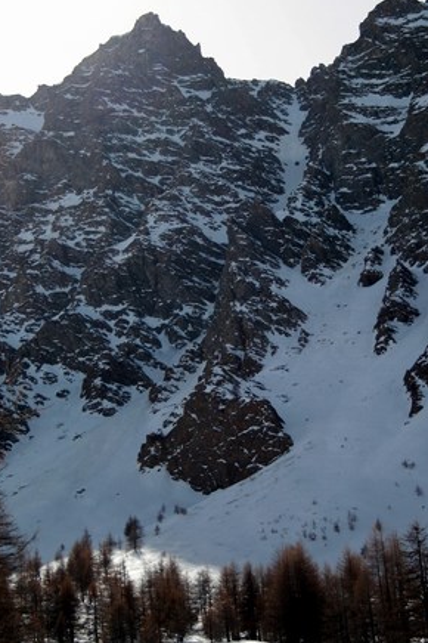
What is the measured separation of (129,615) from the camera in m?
70.9

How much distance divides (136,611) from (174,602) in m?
4.94

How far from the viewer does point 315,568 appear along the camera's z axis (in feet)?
215

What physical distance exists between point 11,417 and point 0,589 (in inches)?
987

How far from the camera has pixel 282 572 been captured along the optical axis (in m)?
61.2

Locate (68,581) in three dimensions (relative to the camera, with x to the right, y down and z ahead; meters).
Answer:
(-15.38, 27.54, 79.05)

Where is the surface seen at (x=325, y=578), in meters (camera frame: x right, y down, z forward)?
(11.85, 27.26, 78.20)

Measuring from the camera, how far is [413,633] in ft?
136

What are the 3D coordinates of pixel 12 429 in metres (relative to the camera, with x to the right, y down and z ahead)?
(-2.30, 1.23, 8.51)

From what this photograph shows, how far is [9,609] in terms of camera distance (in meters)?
29.3

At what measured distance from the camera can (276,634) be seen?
62183mm

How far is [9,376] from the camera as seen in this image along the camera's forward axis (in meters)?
7.36

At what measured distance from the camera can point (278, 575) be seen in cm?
6159

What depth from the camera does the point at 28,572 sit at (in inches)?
2858

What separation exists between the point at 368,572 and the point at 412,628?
943 inches
